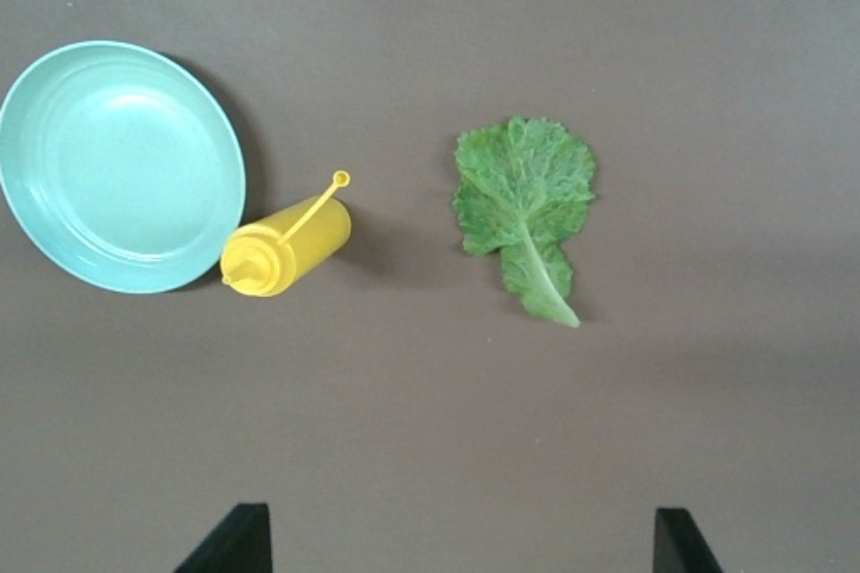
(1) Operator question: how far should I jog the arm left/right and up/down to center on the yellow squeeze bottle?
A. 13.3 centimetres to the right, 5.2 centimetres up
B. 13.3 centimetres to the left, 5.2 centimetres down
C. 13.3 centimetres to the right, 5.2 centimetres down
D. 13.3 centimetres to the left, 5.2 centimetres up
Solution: D
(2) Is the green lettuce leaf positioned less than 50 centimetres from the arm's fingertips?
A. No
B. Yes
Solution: B
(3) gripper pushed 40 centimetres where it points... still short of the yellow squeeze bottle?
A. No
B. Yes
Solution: A
